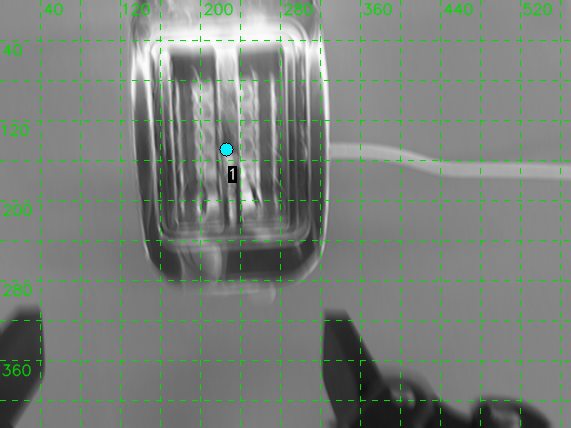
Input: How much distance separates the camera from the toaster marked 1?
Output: ~37.4 centimeters
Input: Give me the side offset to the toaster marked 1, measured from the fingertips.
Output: right: 1.9 centimeters
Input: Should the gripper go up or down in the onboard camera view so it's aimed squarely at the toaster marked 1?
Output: up
